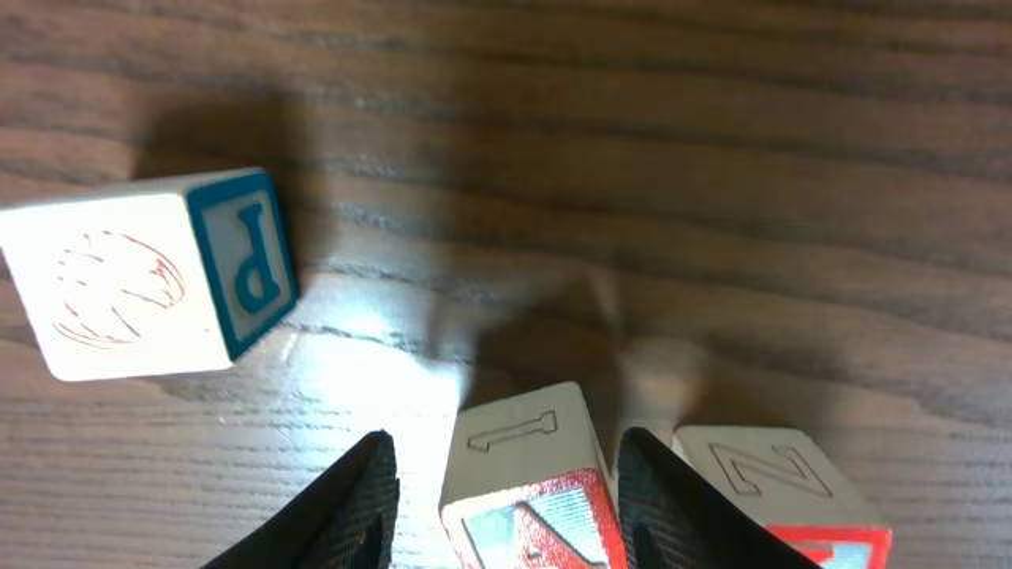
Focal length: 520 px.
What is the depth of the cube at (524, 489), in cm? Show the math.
True size: about 3.0 cm
Endpoints: (439, 508), (606, 472)
Apparent size = sqrt((606 - 439)^2 + (508 - 472)^2) = 171 px
Distance = focal length * true size / apparent size = 520 * 3.0 / 171 = 9.1 cm
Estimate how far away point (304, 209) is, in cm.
10.5
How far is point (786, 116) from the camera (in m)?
0.098
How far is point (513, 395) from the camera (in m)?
0.117
